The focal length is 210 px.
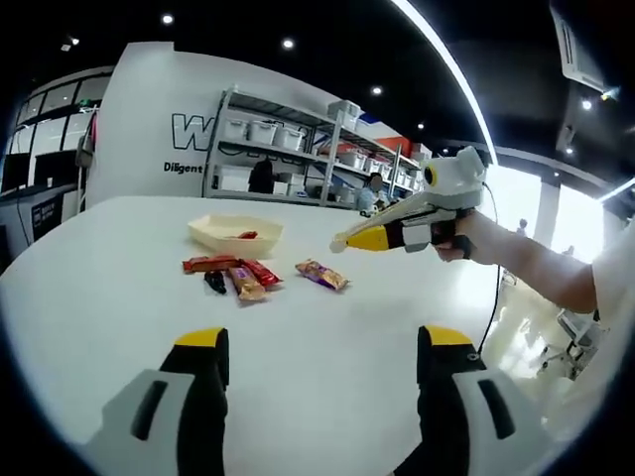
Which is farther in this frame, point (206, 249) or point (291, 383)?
point (206, 249)

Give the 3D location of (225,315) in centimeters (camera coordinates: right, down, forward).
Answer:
(-9.9, 8.0, 19.0)

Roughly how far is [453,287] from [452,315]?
14.8 cm

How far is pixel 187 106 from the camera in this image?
176.4 cm

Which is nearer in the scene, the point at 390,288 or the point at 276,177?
the point at 390,288

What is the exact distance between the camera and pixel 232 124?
181.7 centimetres

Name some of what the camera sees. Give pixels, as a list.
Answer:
- smooth white counter (118,297)

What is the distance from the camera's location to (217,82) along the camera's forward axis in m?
1.87

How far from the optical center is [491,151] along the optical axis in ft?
10.06

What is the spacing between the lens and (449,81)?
1971 millimetres

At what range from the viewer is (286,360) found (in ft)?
0.50

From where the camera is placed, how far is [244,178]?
7.181ft

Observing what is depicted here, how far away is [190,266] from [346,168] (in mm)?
2763

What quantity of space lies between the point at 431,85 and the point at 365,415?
3.72 m

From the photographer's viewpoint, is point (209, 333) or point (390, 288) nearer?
point (209, 333)

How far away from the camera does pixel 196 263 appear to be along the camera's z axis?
25.6cm

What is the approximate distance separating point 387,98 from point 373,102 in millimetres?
288

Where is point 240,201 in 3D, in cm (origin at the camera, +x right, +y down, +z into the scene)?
(-43.3, -19.4, 105.6)
